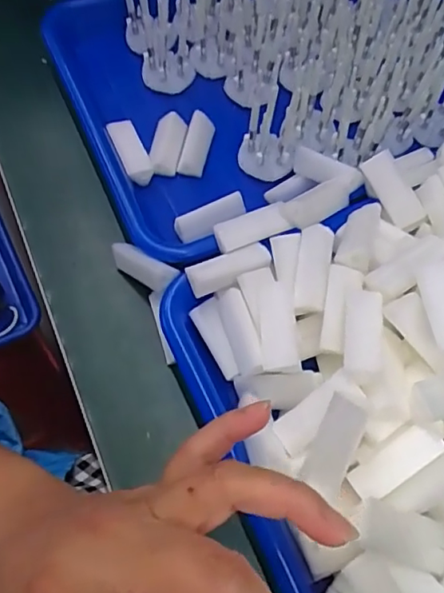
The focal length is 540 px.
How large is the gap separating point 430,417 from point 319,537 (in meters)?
0.092

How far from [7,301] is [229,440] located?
533mm

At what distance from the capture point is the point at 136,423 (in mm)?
299

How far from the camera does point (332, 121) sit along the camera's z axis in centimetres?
37.9

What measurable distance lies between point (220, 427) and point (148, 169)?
0.670ft

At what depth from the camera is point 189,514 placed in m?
0.186

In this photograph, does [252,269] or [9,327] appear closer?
[252,269]

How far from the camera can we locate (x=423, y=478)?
0.803 ft

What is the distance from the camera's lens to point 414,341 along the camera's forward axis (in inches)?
10.28

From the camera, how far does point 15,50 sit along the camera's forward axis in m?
0.437

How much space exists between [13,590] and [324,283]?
19.4 cm

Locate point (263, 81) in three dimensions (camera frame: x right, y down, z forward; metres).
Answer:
(0.031, -0.155, 0.389)

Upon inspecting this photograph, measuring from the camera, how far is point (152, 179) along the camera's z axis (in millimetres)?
365

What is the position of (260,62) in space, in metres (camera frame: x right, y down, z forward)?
(0.028, -0.168, 0.386)

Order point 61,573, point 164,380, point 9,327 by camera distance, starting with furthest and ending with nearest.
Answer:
point 9,327, point 164,380, point 61,573

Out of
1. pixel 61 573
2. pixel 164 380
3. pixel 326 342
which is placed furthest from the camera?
pixel 164 380

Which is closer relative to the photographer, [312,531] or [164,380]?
[312,531]

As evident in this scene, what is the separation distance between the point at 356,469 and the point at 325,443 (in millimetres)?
20

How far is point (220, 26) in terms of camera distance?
0.418m

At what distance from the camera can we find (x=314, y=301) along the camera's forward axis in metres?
0.290

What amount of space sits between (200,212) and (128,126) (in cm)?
8.0

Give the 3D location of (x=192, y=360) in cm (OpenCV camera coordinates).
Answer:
(-1.7, 3.6, 31.3)

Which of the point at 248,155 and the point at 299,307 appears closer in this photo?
the point at 299,307
